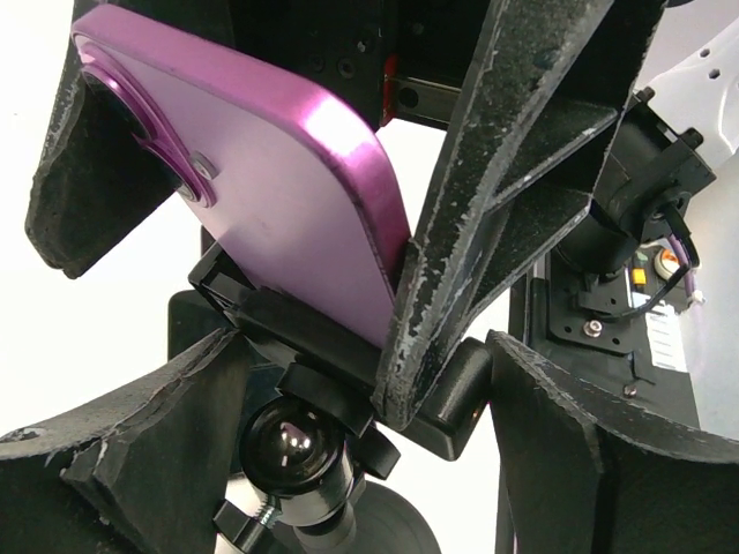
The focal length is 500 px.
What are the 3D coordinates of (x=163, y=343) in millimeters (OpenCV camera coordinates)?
(-149, 48, 363)

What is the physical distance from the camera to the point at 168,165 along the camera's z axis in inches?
4.36

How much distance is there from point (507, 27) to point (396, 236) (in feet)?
0.114

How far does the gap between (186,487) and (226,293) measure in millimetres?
51

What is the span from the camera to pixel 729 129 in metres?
0.314

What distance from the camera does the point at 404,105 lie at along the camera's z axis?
148mm

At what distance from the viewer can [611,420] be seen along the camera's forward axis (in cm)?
8.1

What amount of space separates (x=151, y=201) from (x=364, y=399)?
0.074 metres

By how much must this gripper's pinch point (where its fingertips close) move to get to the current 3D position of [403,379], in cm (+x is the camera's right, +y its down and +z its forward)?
(0.6, -0.3, -6.5)

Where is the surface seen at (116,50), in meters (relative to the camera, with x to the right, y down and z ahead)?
(-0.041, -0.037, 0.081)

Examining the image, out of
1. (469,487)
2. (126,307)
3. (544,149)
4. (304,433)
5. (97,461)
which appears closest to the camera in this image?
(97,461)

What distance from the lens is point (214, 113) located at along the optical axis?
7.6cm

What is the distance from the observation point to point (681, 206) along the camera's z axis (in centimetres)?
34.2

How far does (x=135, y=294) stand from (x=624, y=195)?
0.365 m

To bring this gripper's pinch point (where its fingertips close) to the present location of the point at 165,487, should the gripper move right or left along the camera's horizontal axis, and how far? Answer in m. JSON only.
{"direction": "left", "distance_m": 0.036}

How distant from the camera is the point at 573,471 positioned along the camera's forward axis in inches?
3.35

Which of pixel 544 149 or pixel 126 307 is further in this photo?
pixel 126 307

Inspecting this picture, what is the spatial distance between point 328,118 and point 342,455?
0.277 ft

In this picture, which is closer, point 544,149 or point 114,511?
point 114,511

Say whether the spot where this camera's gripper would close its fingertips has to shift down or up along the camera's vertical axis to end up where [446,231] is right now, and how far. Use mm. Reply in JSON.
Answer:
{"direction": "up", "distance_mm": 27}

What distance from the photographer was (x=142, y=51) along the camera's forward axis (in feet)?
0.257

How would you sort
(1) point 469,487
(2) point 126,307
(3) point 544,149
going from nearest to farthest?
(3) point 544,149 → (1) point 469,487 → (2) point 126,307

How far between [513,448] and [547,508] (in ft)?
0.080

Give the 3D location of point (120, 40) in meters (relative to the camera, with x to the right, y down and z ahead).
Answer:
(-0.040, -0.038, 0.081)

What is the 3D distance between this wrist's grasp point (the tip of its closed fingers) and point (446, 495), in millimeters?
216

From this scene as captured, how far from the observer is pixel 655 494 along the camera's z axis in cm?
6.0

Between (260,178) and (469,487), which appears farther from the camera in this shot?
(469,487)
